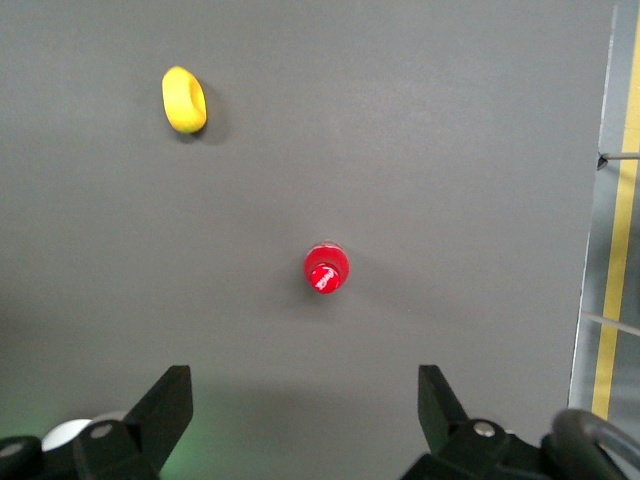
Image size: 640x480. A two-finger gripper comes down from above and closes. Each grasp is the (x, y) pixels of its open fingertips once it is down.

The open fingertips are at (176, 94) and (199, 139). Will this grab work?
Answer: No

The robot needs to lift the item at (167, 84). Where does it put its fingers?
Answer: [[156, 100], [215, 97]]

